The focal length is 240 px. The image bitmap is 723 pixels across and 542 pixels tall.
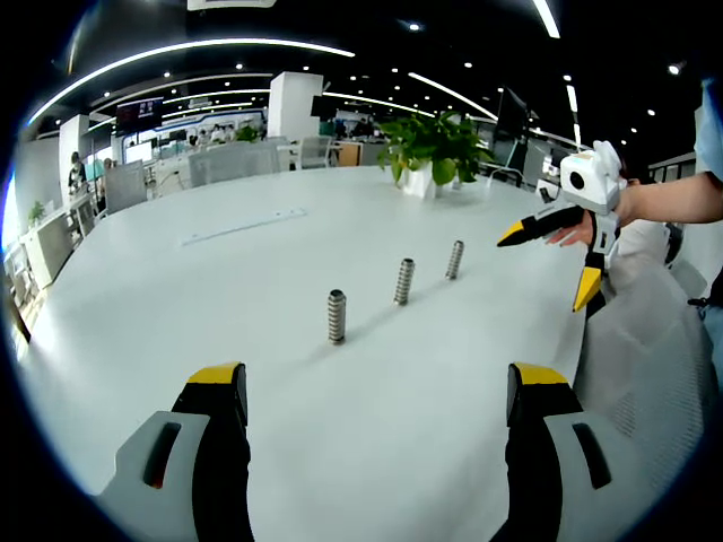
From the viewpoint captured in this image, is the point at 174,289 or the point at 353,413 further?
the point at 174,289

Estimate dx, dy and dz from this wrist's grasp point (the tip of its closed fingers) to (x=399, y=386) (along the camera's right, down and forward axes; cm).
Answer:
(2.0, 4.5, 6.7)

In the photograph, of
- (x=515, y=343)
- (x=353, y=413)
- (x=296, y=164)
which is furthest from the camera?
(x=296, y=164)

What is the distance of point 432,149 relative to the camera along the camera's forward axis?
60.9 cm

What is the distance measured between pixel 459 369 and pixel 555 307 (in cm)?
22.3

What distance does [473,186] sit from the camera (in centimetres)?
114.0

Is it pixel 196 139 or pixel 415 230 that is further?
pixel 196 139

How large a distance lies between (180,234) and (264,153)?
29.24 inches

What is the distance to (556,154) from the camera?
3637 mm

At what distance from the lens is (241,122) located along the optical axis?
175.20 inches

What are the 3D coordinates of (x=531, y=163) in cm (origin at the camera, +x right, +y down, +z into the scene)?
(368.3, -231.5, 424.3)

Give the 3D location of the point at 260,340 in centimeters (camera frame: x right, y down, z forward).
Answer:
(-10.9, 7.5, 20.9)

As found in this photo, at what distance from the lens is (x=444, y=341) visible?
0.23m

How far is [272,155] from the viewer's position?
3.273ft

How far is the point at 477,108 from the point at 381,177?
5906 millimetres

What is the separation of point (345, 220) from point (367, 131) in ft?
18.84

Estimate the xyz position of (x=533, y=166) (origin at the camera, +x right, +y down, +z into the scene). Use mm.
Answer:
(3720, -2228, 4223)

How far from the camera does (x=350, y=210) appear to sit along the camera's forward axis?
0.56 meters

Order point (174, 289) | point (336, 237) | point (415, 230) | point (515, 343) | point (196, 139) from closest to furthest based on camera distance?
point (515, 343)
point (174, 289)
point (336, 237)
point (415, 230)
point (196, 139)

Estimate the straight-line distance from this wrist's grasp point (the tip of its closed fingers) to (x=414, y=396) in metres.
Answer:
0.08

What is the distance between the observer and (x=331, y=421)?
149mm

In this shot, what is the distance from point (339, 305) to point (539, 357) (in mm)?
228

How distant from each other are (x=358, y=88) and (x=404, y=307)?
6451 millimetres

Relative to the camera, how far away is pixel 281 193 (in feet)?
2.19

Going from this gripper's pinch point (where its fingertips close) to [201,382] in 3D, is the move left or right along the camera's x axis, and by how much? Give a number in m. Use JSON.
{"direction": "left", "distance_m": 0.072}

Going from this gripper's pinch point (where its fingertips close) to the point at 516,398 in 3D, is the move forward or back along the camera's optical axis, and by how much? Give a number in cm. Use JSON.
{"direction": "back", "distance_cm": 4.1}
